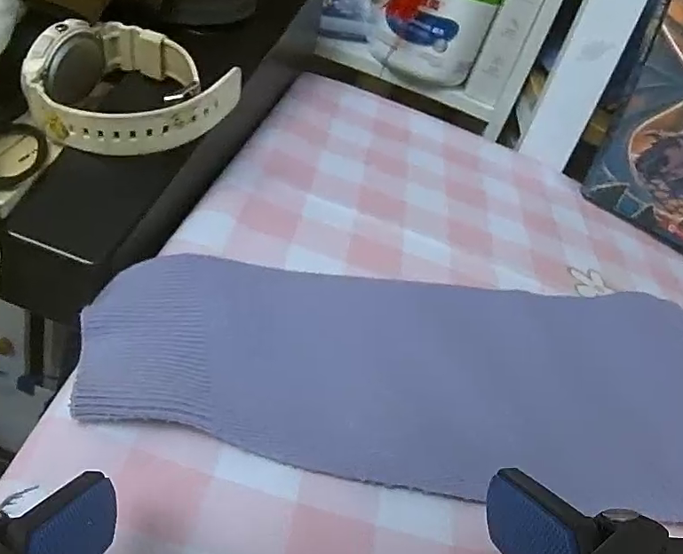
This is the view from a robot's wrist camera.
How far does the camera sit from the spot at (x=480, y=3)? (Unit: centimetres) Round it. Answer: around 49 centimetres
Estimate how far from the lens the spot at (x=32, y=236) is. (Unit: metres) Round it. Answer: around 0.23 metres
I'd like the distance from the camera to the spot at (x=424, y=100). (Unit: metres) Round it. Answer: around 0.55 metres
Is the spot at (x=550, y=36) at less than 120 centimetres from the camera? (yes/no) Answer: yes
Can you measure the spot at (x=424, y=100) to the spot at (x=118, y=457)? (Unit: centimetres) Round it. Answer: around 45 centimetres
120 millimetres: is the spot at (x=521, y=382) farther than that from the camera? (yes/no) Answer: yes
